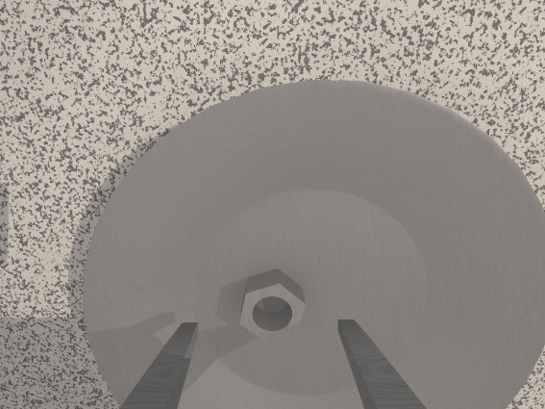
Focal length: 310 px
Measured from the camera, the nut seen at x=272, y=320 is 0.142 meters away.
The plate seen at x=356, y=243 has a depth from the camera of 0.140 meters.
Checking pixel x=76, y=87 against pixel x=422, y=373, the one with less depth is pixel x=76, y=87.
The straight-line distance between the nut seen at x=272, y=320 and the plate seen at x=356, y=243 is 0.051 meters.
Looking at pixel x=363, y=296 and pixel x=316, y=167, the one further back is pixel x=363, y=296.
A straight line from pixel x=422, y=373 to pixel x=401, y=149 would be 0.111 meters long.
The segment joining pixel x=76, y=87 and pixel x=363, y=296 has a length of 0.153 meters.
